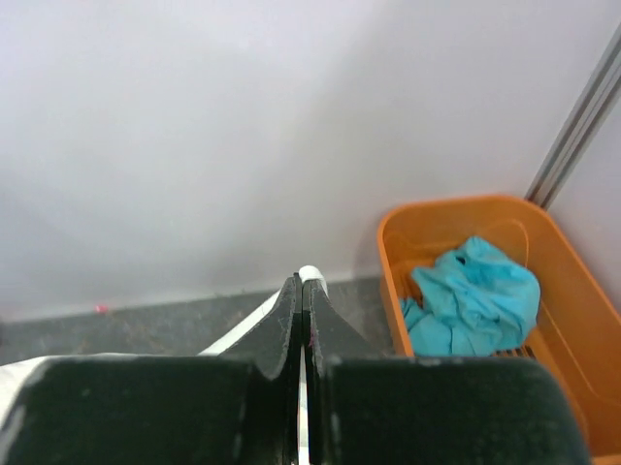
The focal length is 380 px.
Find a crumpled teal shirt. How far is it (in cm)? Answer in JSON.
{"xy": [475, 295], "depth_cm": 57.5}
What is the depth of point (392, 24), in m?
0.397
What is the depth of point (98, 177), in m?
0.494
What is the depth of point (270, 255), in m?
0.664
